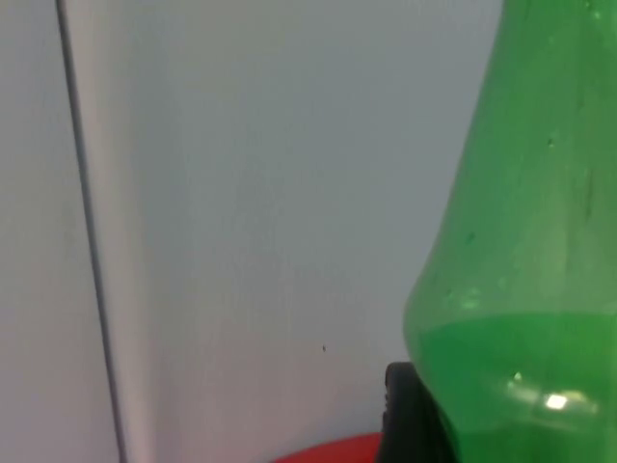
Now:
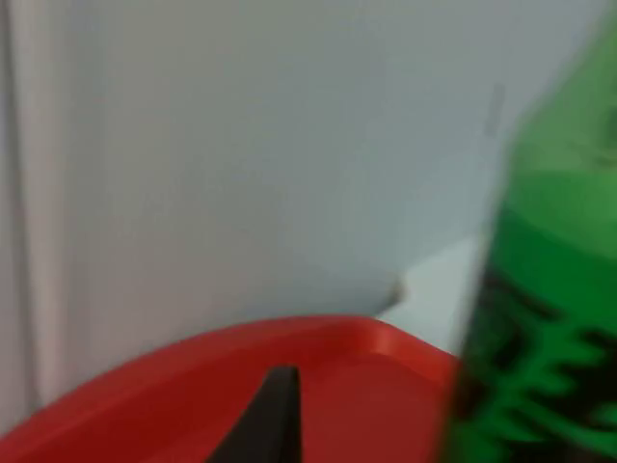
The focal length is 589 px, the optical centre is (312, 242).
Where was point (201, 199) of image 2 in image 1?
[294, 336]
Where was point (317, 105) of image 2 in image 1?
[408, 231]
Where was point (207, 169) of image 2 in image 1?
[299, 308]
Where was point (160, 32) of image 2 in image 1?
[249, 198]
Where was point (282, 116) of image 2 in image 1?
[372, 247]
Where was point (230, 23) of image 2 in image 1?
[315, 176]
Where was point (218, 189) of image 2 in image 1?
[310, 325]
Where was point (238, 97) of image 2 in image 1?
[326, 239]
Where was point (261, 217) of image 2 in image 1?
[357, 343]
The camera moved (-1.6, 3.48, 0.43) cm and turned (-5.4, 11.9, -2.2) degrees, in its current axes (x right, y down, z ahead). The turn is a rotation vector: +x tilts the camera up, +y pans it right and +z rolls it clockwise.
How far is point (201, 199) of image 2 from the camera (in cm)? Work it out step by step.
In image 1: (294, 336)
Lens distortion: small
Without the rotation = (294, 336) rotated by (5.4, -11.9, 2.2) degrees = (167, 278)
Shift in y = 278 − 199 = 79 px
Pixels from centre = 278 − 242 = 36 px
Depth = (focal length × move down − pixels from centre × move ahead) ÷ shift = (589 × 3.48 − 36 × 0.43) ÷ 79 = (2049.72 − 15.48) ÷ 79 = 2034.24 ÷ 79 = 25.7 cm
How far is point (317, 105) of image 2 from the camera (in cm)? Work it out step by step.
In image 1: (408, 231)
Lens distortion: small
Without the rotation = (408, 231) rotated by (5.4, -11.9, 2.2) degrees = (286, 177)
Shift in y = 177 − 105 = 72 px
Pixels from centre = 177 − 242 = -65 px
Depth = (focal length × move down − pixels from centre × move ahead) ÷ shift = (589 × 3.48 − (-65) × 0.43) ÷ 72 = (2049.72 − (-27.95)) ÷ 72 = 2077.67 ÷ 72 = 28.9 cm
